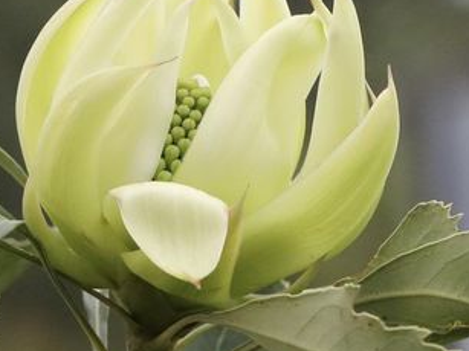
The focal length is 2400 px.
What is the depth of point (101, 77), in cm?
56.2
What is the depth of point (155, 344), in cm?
61.0
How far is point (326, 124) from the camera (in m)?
0.58
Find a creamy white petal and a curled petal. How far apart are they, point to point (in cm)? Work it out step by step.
Creamy white petal: pixel (321, 203), depth ~ 58.2 cm
Curled petal: pixel (103, 150), depth ~ 57.2 cm
Gap in the image plane ~ 5.4 cm
Depth gap = 58.2 - 57.2 = 1.0 cm
Straight-line distance = sqrt(gap in the image plane**2 + depth gap**2) = sqrt(5.4**2 + 1.0**2) = 5.5 cm
